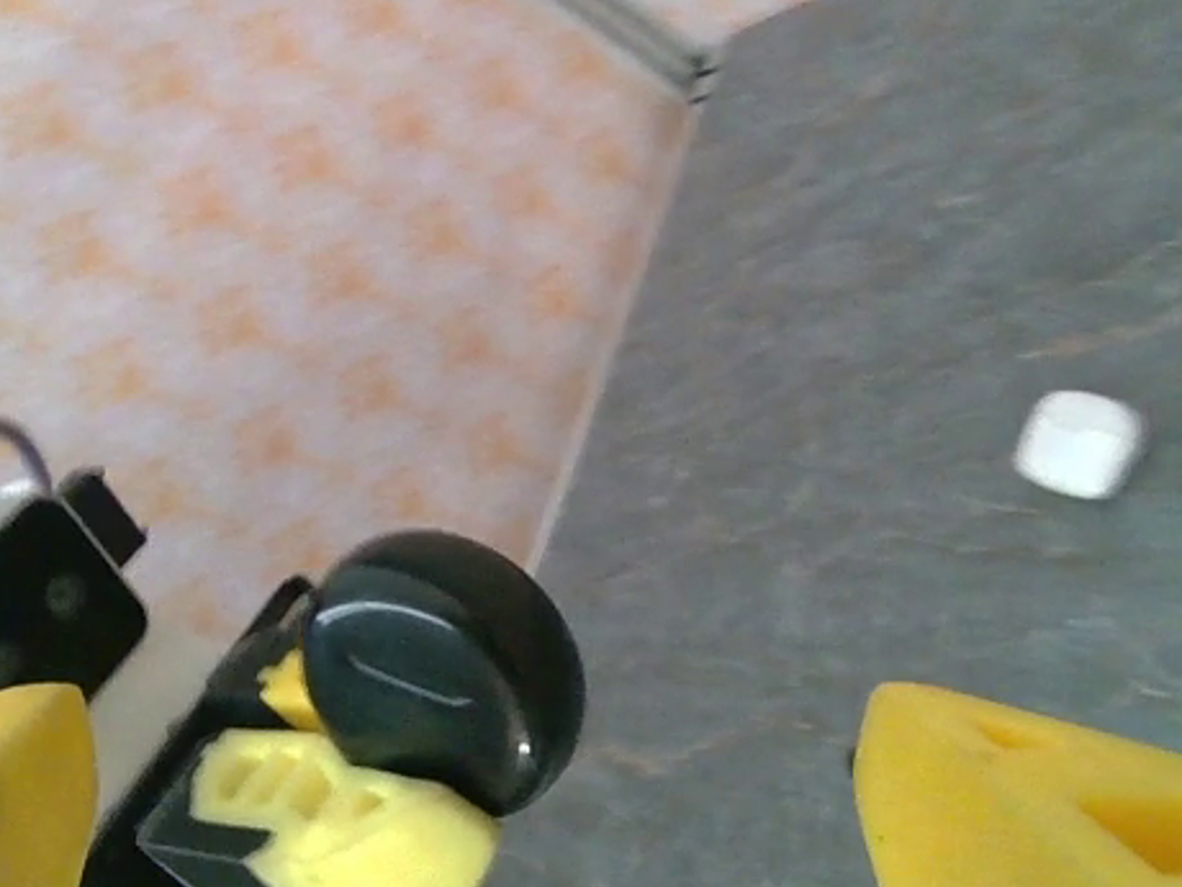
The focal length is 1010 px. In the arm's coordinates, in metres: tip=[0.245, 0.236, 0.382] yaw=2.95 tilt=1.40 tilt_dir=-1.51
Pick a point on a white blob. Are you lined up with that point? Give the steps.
White blob: pixel (1077, 443)
Spot straight below the gripper: right of the image
Error right in the image ≈ -0.041 m
Error up in the image ≈ 0.243 m
Image right, in the arm's axes = (cos(yaw), sin(yaw)) = (cos(2.95), sin(2.95)) = (-0.982, 0.190)
Image up, in the arm's axes = (-sin(yaw), cos(yaw)) = (-0.190, -0.982)
Move = error right · image right + error up · image up = -0.041 · (-0.982, 0.190) + 0.243 · (-0.190, -0.982) = (-0.006, -0.246) m
Goal = tip + move = (0.245, 0.236) + (-0.006, -0.246) = (0.239, -0.010) m
Distance to move = √((-0.006)² + (-0.246)²) = 0.246 m
Lined up (within 0.02 m)? 0.246 ≥ 0.02, so no
